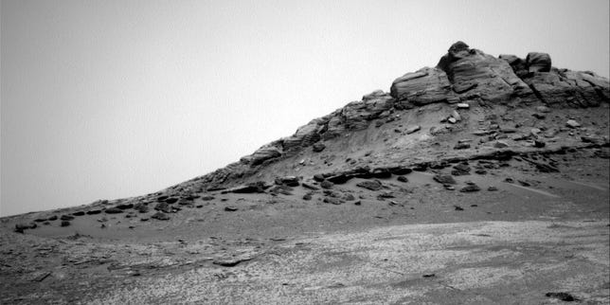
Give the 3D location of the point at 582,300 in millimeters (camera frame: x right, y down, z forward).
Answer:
(3966, 2122, 4895)

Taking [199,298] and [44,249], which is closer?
[199,298]

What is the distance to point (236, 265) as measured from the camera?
6.71 meters

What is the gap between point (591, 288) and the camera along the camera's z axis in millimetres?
5352

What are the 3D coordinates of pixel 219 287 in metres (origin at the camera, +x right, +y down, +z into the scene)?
(-1.42, 2.23, 5.65)

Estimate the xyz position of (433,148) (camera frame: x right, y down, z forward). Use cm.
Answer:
(809, -27, 2155)

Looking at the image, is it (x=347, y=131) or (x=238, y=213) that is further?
(x=347, y=131)

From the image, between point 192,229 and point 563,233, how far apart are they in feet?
32.8

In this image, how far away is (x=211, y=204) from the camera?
468 inches

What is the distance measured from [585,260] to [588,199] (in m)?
9.69

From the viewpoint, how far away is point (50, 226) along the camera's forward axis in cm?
938

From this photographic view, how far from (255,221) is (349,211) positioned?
336cm

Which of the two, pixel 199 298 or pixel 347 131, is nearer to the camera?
pixel 199 298

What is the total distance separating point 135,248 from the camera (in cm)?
766

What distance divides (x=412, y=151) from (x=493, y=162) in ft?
15.1

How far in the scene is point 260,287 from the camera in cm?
563

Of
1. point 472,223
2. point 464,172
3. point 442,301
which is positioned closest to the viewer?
point 442,301

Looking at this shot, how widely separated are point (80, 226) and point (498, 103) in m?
27.6

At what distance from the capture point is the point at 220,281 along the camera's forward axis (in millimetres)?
5891

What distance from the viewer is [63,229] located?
364 inches

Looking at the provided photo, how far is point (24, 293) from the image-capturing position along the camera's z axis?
204 inches

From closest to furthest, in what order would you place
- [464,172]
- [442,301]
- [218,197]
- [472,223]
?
[442,301], [472,223], [218,197], [464,172]

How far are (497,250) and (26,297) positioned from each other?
8667 mm
